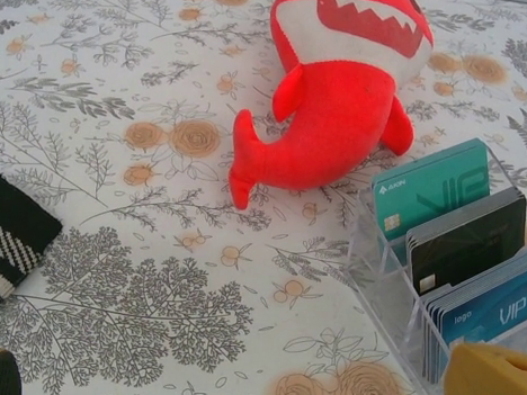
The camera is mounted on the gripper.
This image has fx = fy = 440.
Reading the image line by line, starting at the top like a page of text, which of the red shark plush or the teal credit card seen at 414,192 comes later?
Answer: The teal credit card.
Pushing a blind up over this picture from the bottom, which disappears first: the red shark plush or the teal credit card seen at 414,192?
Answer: The teal credit card.
